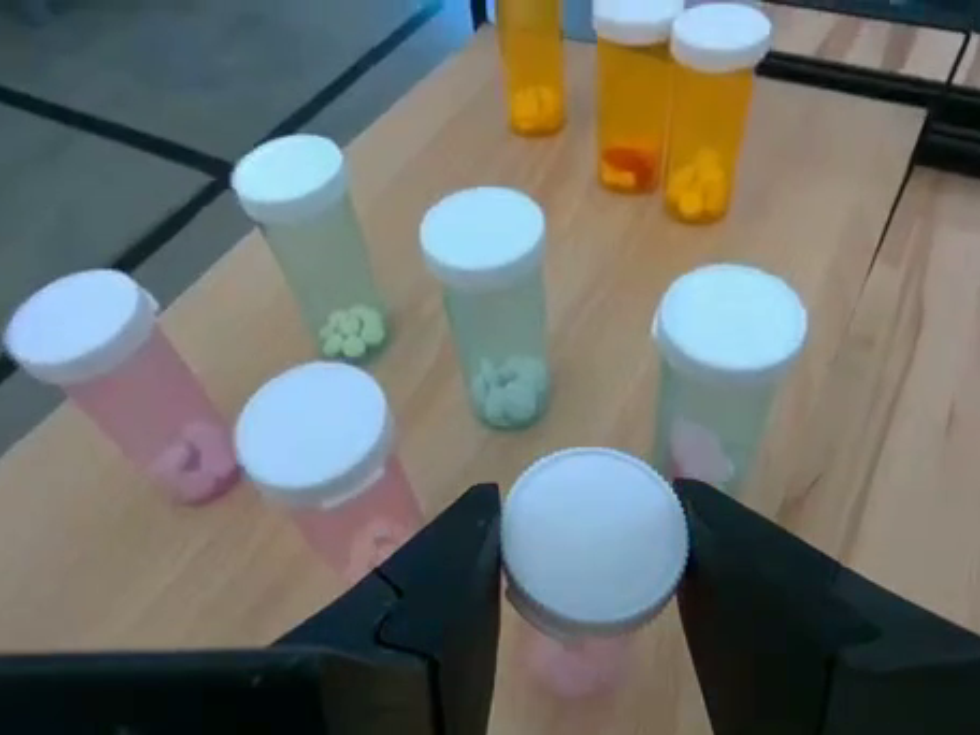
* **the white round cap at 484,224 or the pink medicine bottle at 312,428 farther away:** The white round cap
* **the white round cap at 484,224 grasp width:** 26 mm
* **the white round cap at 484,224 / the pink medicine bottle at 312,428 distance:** 58 mm
